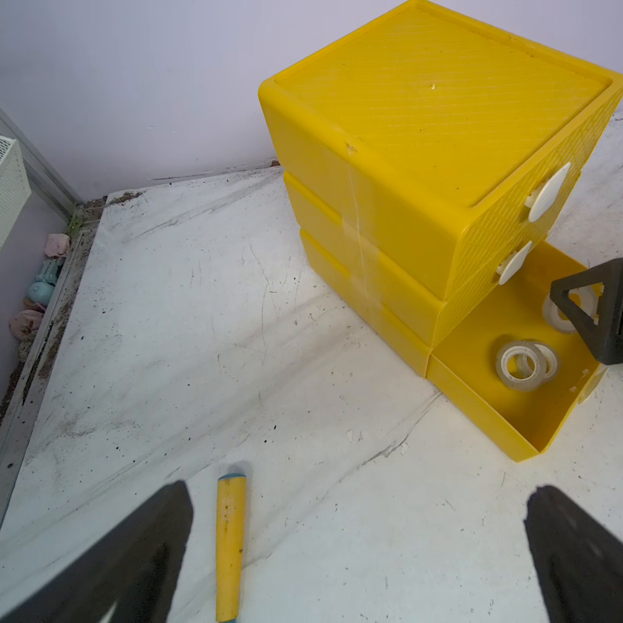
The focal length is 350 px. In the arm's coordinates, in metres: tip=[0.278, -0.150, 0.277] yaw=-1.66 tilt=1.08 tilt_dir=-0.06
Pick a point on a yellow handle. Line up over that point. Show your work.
Yellow handle: pixel (231, 544)
Where the gripper would land: (379, 547)
Offset right in the image ~ -0.127 m
Offset up in the image ~ 0.002 m
Image right, in the arm's axes = (cos(yaw), sin(yaw)) = (cos(-1.66), sin(-1.66)) = (-0.089, -0.996)
Image up, in the arm's axes = (-sin(yaw), cos(yaw)) = (0.996, -0.089)
Move = offset right * image right + offset up * image up = -0.127 * (-0.089, -0.996) + 0.002 * (0.996, -0.089) = (0.013, 0.126) m
New position = tip + move = (0.278, -0.150) + (0.013, 0.126) = (0.291, -0.024) m
Length of the move = sqrt(0.013**2 + 0.126**2) = 0.127 m
Lined up to begin with (within 0.02 m)? 0.127 >= 0.02, so no
